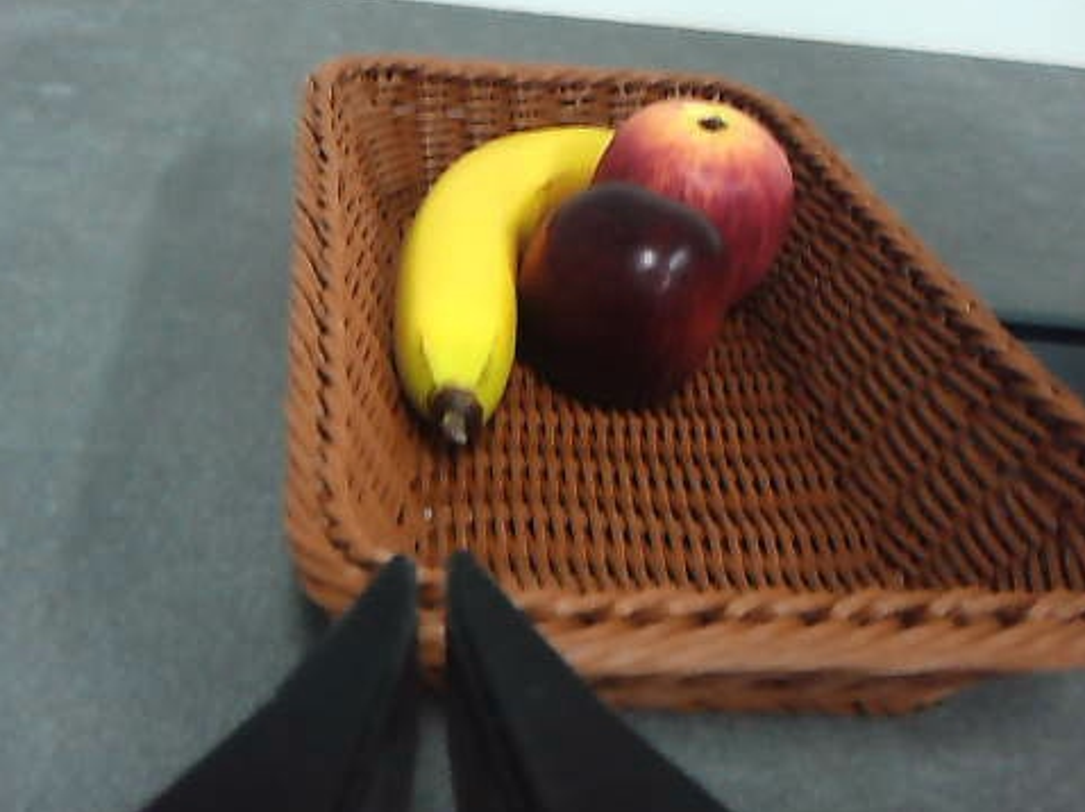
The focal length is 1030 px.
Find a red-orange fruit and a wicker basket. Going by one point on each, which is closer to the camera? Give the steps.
Red-orange fruit: pixel (711, 166), depth ≈ 33.0 cm
Wicker basket: pixel (373, 475), depth ≈ 23.9 cm
Comparison: 23.9 < 33.0
Answer: wicker basket
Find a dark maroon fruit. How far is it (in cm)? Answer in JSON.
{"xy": [620, 293], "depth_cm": 29.2}
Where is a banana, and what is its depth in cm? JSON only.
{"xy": [461, 268], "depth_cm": 30.4}
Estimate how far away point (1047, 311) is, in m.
0.426
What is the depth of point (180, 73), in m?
0.540
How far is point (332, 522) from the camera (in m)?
0.192
